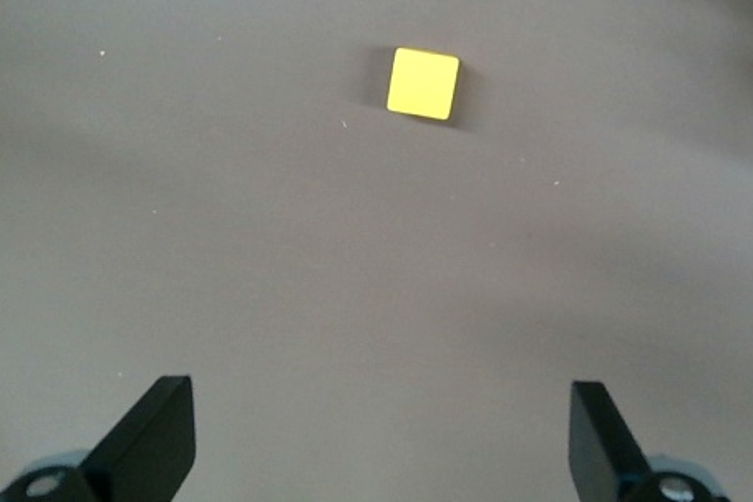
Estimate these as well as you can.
[INFO] the small bright yellow cube width estimate: 4.8 centimetres
[INFO] the small bright yellow cube camera distance: 50.3 centimetres
